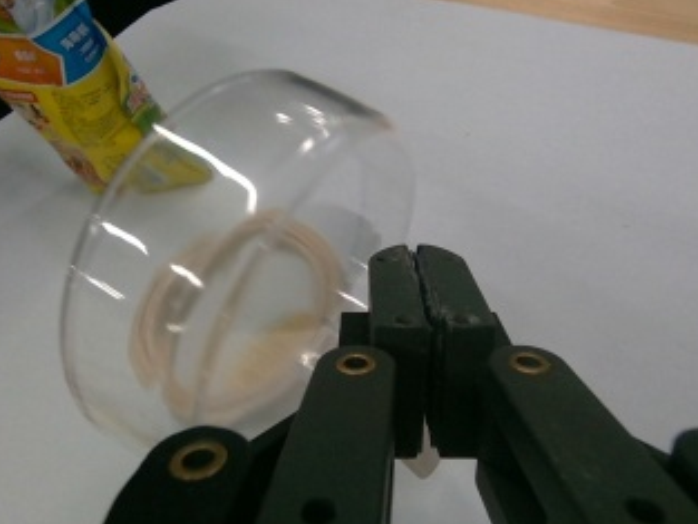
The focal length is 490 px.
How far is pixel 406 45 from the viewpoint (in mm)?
389

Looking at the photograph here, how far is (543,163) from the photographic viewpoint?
282mm

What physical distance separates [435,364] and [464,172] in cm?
23.2

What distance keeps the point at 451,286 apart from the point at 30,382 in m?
0.307

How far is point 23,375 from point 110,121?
0.544ft

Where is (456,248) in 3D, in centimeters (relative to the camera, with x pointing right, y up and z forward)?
(6.0, 0.7, 26.6)

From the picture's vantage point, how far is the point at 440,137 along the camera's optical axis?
1.045 feet

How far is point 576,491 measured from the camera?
0.159 ft

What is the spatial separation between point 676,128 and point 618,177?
50 millimetres

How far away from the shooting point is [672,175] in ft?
0.823

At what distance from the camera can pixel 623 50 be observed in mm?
316

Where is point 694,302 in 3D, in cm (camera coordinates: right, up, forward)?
(15.7, -1.8, 21.1)

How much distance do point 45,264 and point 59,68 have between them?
14.9 cm

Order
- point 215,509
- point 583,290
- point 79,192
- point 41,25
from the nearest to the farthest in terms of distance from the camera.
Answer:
1. point 215,509
2. point 583,290
3. point 41,25
4. point 79,192

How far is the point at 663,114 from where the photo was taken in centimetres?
27.6

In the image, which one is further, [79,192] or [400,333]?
[79,192]

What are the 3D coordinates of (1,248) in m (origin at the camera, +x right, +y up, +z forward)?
(-0.266, 0.010, 0.384)

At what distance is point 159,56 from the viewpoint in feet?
1.622

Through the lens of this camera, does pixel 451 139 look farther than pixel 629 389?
Yes

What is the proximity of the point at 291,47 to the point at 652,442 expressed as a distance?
0.401m

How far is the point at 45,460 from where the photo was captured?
0.879ft

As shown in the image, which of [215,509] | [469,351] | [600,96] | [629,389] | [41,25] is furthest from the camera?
[600,96]

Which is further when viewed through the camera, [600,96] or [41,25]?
[600,96]
